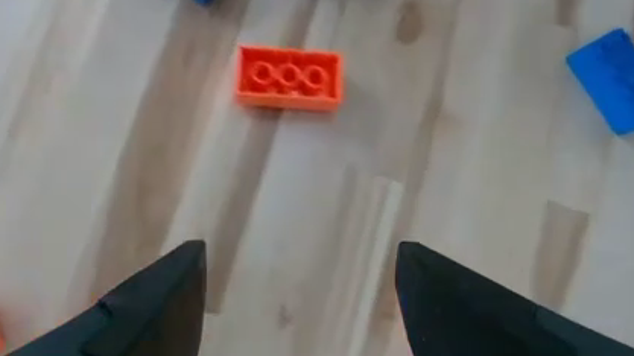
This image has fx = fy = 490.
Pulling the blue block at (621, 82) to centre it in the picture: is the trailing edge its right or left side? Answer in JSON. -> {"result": "right"}
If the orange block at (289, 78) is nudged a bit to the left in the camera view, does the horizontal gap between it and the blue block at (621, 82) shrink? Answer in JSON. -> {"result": "no"}
